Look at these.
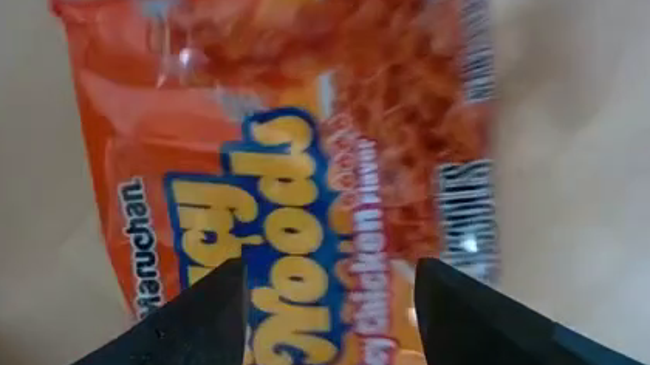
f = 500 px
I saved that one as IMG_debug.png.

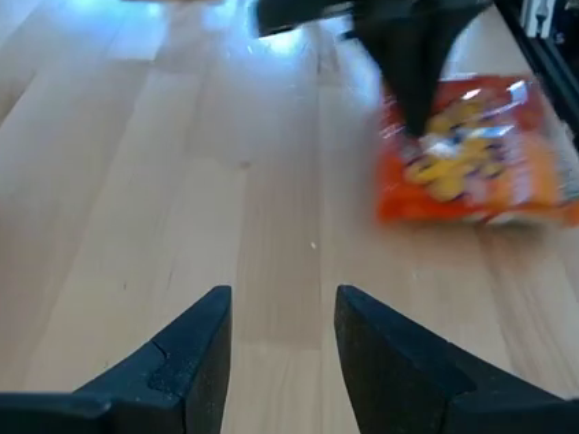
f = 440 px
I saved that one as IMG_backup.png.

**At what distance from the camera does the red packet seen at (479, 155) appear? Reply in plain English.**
27.7 centimeters, roughly.

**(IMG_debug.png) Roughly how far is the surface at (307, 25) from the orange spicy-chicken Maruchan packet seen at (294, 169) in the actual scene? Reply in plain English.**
roughly 3.5 centimeters

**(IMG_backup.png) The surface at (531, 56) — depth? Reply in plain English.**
It's roughly 42.9 centimeters from the lens.

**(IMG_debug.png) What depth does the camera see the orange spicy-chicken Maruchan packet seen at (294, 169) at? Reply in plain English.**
It's 12.8 centimeters away.

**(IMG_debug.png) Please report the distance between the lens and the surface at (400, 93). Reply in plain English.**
12.6 centimeters, roughly.

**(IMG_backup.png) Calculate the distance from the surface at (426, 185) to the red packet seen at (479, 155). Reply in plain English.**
~4.1 centimeters

